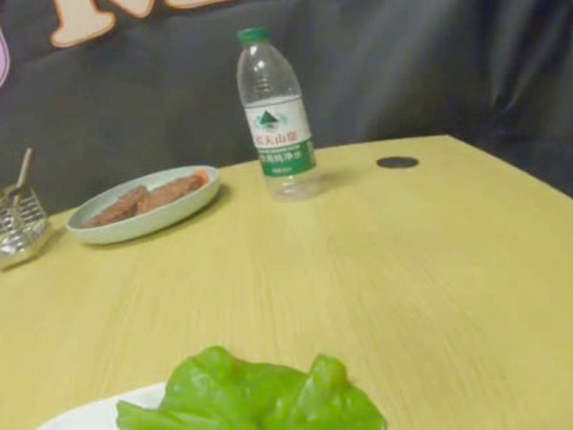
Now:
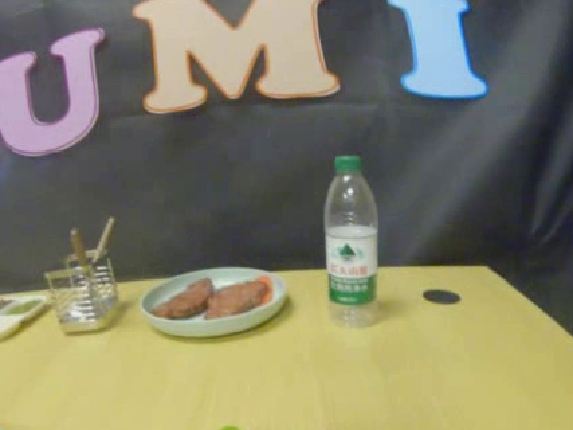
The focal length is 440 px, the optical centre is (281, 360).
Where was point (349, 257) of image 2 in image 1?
[272, 124]
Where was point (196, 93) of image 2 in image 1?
[104, 20]
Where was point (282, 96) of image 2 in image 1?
[194, 4]
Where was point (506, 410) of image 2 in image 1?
[485, 262]
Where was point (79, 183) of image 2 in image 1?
[4, 131]
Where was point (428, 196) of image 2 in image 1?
[370, 75]
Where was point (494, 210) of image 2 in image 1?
[446, 83]
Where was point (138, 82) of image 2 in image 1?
[44, 25]
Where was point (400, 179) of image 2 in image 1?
[337, 63]
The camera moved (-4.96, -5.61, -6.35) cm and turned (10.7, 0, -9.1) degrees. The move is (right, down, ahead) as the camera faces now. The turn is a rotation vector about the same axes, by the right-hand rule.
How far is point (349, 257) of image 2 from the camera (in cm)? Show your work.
In image 1: (272, 124)
Lens distortion: too large to triangulate
Estimated depth: about 50.2 cm
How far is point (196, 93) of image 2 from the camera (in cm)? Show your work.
In image 1: (104, 20)
Lens distortion: too large to triangulate
Estimated depth: about 69.3 cm
